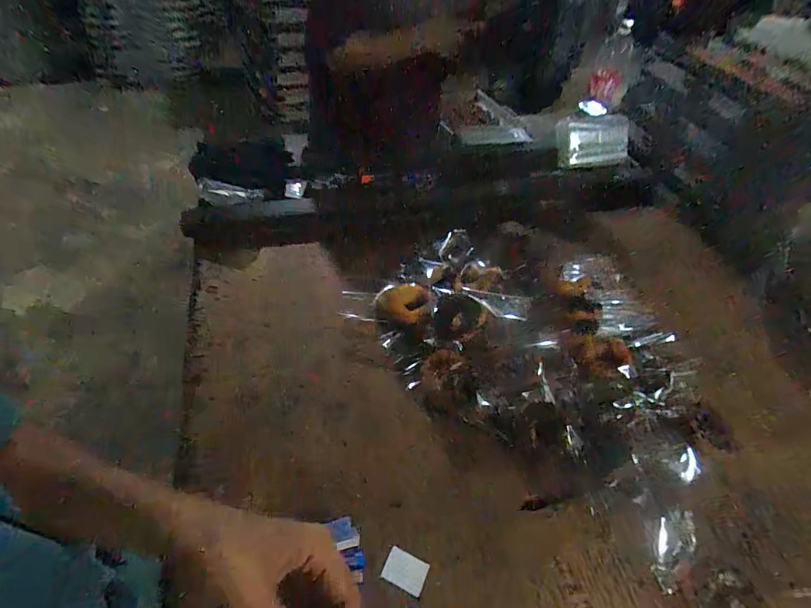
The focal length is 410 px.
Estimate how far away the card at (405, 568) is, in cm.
51.2
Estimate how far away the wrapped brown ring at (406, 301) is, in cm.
73.5
